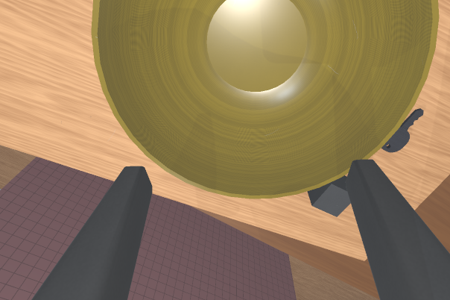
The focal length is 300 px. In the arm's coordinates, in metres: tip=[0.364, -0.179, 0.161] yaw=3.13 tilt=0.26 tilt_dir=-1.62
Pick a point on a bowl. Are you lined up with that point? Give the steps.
Bowl: pixel (263, 66)
Where the gripper would land: (243, 77)
Offset right in the image ~ 0.016 m
Offset up in the image ~ 0.007 m
Image right, in the arm's axes = (cos(yaw), sin(yaw)) = (cos(3.13), sin(3.13)) = (-1.000, 0.012)
Image up, in the arm's axes = (-sin(yaw), cos(yaw)) = (-0.012, -1.000)
Move = offset right * image right + offset up * image up = 0.016 * (-1.000, 0.012) + 0.007 * (-0.012, -1.000) = (-0.016, -0.007) m
Goal = tip + move = (0.364, -0.179) + (-0.016, -0.007) = (0.348, -0.186) m
Distance to move = sqrt((-0.016)**2 + (-0.007)**2) = 0.017 m
Lined up (within 0.02 m)? 0.017 < 0.02, so yes
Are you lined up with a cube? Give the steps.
Cube: pixel (331, 197)
Where the gripper would land: (243, 77)
Offset right in the image ~ 0.072 m
Offset up in the image ~ -0.101 m
Image right, in the arm's axes = (cos(yaw), sin(yaw)) = (cos(3.13), sin(3.13)) = (-1.000, 0.012)
Image up, in the arm's axes = (-sin(yaw), cos(yaw)) = (-0.012, -1.000)
Move = offset right * image right + offset up * image up = 0.072 * (-1.000, 0.012) + (-0.101) * (-0.012, -1.000) = (-0.071, 0.102) m
Goal = tip + move = (0.364, -0.179) + (-0.071, 0.102) = (0.293, -0.077) m
Distance to move = sqrt((-0.071)**2 + 0.102**2) = 0.124 m
Lined up (within 0.02 m)? 0.124 >= 0.02, so no
